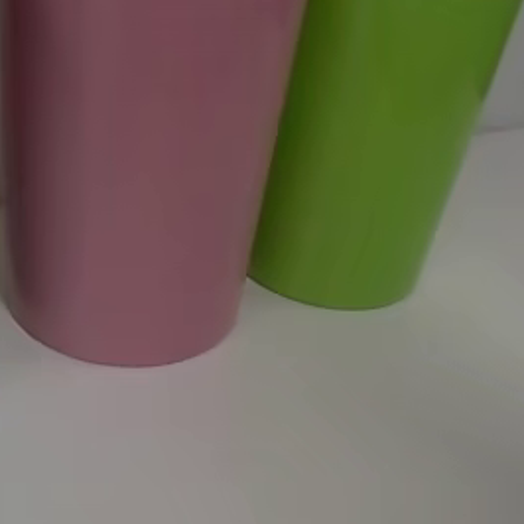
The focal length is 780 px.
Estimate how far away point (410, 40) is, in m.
0.42
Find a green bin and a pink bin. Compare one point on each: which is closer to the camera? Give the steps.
Green bin: pixel (394, 56), depth ≈ 42.5 cm
Pink bin: pixel (142, 83), depth ≈ 34.4 cm
Compare the depths: 34.4 < 42.5
Closer to the camera: pink bin
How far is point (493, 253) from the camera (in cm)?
64.1
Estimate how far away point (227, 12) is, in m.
0.33
